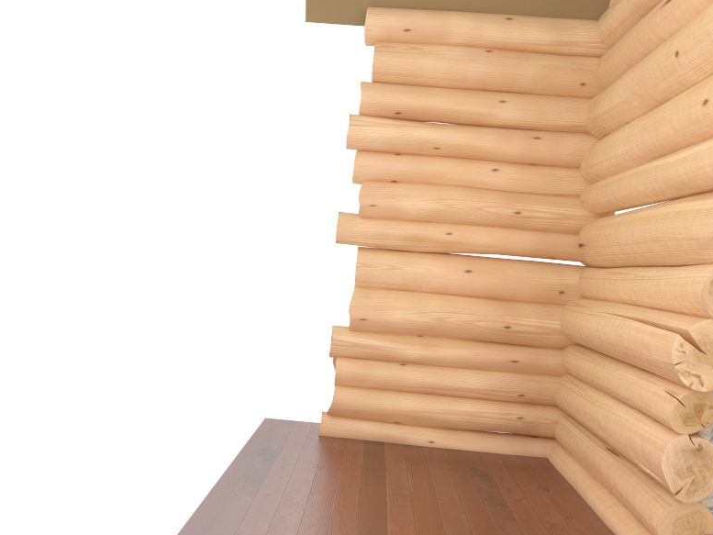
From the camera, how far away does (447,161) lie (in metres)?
8.24

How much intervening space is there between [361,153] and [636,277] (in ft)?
10.1

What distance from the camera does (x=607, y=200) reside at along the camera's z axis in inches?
290

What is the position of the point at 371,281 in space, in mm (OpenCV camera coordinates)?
(150, 142, 8317)

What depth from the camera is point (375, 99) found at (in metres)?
8.16

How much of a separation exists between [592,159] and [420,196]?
1.67m

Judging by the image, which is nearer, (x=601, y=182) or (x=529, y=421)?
(x=601, y=182)

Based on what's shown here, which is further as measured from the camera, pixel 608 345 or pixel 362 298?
pixel 362 298

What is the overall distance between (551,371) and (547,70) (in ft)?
9.82

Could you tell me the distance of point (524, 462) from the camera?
7.93m

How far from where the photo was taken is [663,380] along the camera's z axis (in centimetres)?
564

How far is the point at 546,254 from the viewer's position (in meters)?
8.29

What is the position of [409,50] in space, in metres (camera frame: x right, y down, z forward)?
(0.53, -2.17, 8.20)

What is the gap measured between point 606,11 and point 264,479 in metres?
5.43

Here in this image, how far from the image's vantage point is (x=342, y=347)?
8.29 m

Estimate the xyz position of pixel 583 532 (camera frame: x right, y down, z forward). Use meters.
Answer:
(1.62, 1.90, 5.81)

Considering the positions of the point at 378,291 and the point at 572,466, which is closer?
the point at 572,466

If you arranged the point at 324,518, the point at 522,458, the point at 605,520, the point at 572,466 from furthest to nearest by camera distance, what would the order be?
the point at 522,458 → the point at 572,466 → the point at 605,520 → the point at 324,518

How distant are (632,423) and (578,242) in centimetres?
275

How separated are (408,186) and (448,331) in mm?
1519

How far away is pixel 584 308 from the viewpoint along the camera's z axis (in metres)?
7.44

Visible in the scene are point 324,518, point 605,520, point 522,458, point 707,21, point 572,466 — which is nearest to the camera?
point 707,21

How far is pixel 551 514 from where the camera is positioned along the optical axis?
20.4ft
